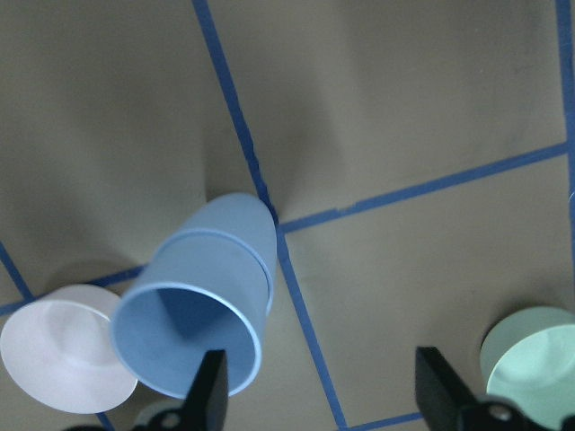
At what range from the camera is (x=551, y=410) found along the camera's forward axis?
387 mm

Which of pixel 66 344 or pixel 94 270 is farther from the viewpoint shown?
pixel 66 344

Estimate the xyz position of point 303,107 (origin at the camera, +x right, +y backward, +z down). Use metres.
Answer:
(0.010, -0.316, -0.082)

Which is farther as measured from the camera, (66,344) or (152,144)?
(66,344)

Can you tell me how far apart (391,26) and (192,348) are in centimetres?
25.4

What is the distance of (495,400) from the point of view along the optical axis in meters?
0.113

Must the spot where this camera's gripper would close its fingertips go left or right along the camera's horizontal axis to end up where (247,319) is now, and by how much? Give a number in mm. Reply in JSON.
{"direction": "left", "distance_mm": 32}

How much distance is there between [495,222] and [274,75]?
0.707ft

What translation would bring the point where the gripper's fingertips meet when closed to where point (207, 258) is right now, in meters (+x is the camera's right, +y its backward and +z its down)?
(-0.055, -0.064, -0.035)

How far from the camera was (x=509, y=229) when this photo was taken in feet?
1.146

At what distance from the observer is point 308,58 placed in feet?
0.994

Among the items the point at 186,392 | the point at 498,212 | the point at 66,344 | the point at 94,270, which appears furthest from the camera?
the point at 66,344

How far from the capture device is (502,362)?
398mm

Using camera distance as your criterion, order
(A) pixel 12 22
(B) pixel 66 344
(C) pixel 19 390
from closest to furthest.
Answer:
(A) pixel 12 22
(B) pixel 66 344
(C) pixel 19 390

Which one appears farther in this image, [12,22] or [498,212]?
[498,212]

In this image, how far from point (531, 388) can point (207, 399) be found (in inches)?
15.74

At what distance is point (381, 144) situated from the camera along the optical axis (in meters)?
0.325

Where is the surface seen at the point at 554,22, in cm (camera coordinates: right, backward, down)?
(18.6, -29.1, -13.5)

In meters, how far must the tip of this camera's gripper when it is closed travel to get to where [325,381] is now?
0.274

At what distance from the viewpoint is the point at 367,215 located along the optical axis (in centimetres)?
34.7

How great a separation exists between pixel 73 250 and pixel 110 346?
3.97 inches

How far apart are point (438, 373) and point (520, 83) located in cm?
25.7

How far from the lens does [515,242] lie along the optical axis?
1.160 feet

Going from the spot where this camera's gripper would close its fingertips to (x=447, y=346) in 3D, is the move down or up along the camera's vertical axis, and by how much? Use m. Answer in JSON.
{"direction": "down", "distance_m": 0.066}

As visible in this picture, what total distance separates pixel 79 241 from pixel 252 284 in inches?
8.22

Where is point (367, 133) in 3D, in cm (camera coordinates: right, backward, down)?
(6.0, -32.2, -6.3)

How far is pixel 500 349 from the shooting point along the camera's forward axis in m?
0.354
